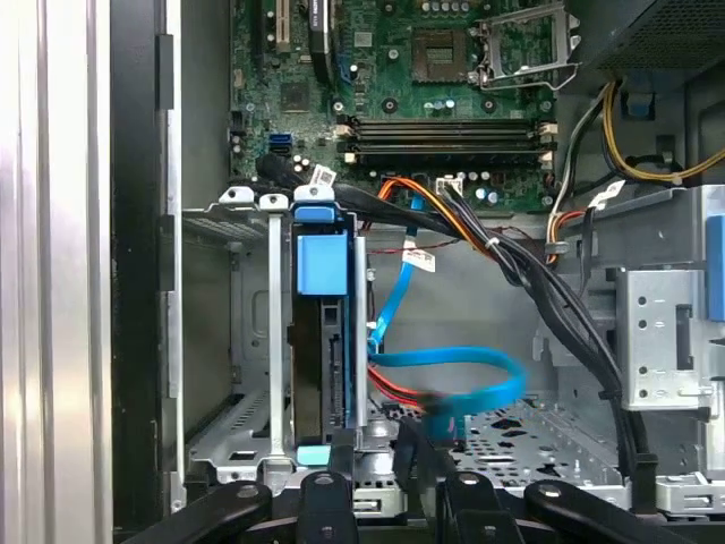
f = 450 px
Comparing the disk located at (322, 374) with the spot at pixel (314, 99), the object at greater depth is the spot at pixel (314, 99).
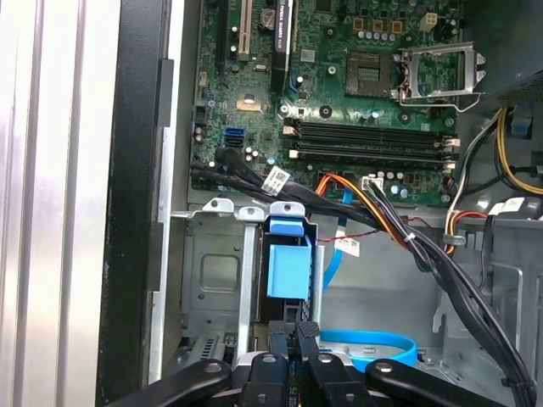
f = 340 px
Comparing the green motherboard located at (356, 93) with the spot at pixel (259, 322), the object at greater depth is the green motherboard located at (356, 93).
